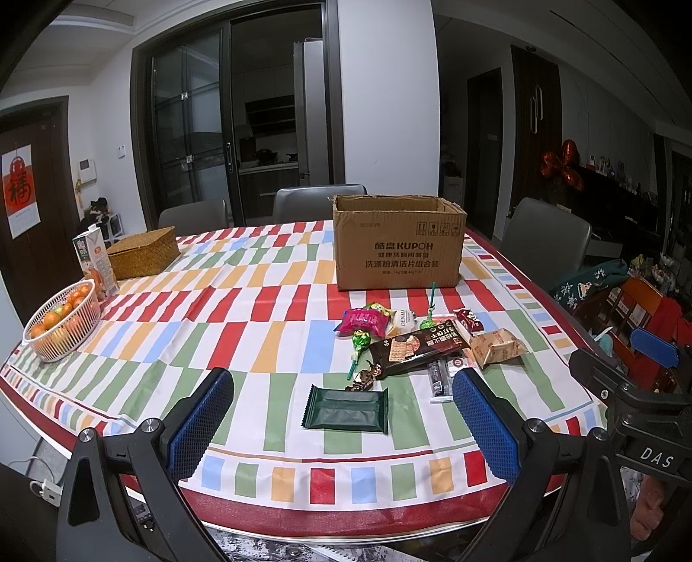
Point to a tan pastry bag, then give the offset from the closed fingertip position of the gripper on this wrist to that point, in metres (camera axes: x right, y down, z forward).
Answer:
(498, 351), offset (0.206, 0.041, 0.174)

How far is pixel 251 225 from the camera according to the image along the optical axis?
3384mm

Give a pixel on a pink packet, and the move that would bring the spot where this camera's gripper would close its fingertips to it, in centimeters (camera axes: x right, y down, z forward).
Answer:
(362,321), offset (2.8, 0.4, 24.4)

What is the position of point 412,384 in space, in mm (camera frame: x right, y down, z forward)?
(86, 110, 306)

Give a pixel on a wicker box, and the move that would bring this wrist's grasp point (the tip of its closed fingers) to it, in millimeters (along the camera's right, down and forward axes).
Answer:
[143, 258], offset (-559, -135, 459)

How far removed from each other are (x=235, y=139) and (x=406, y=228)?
162.2 cm

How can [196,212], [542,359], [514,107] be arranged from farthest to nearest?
1. [514,107]
2. [196,212]
3. [542,359]

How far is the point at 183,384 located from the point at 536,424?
381 millimetres

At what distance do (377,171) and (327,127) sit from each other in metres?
0.433

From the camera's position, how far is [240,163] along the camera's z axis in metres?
3.465

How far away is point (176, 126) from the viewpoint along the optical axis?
136.3cm

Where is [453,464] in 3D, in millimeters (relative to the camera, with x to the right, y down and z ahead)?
(109, 167, 206)

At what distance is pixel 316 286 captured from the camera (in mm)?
519

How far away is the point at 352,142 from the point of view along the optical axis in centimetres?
139.9

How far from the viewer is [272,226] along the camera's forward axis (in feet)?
2.897

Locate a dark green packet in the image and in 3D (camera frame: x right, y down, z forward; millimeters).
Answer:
[346, 409], at (4, 125, 271)

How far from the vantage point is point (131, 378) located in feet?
0.989

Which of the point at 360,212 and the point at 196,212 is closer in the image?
the point at 360,212

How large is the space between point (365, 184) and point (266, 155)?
2.606 m

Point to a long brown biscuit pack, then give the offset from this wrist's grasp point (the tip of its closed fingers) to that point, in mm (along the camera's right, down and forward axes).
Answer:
(418, 347), offset (96, 33, 196)

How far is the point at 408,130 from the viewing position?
1.348 meters

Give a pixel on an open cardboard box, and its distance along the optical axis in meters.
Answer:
(399, 243), 0.441 meters

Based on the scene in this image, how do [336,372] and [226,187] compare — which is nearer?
[336,372]
